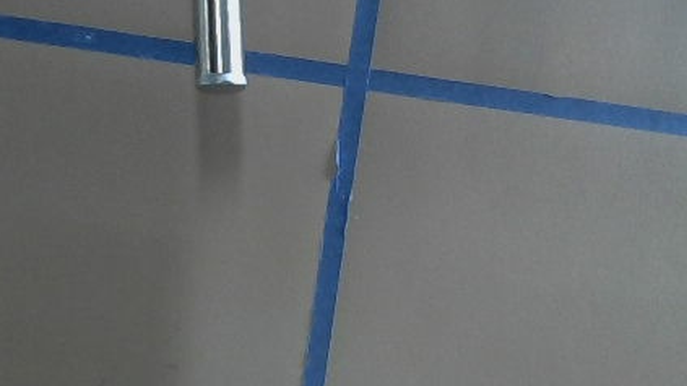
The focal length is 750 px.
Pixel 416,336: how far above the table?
Its height is 0.0 cm.

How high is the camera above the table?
It's 33.2 cm up.

